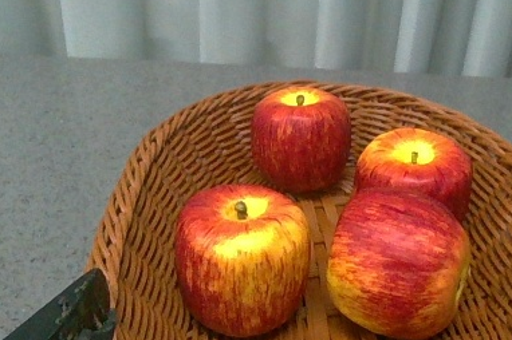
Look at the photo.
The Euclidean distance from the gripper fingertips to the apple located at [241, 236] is one hundred forty millimetres.
